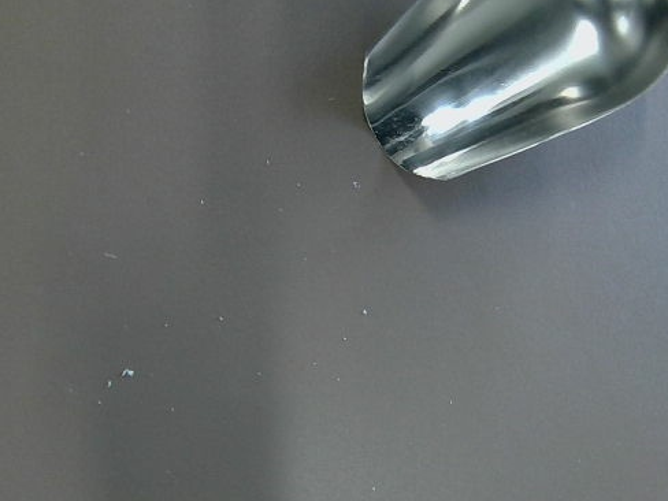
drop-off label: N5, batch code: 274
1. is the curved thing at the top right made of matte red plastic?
No, it's shiny silver metal.
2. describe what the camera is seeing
A shiny, curved metal piece comes in from the top right over a plain grey surface dotted with tiny pale specks.
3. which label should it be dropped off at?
Label N5
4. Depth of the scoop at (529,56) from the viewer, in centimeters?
28.3 centimeters
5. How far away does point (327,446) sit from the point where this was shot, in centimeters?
31.0 centimeters
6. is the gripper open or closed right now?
Can't tell, no gripper fingers or jaws can be made out in this view.
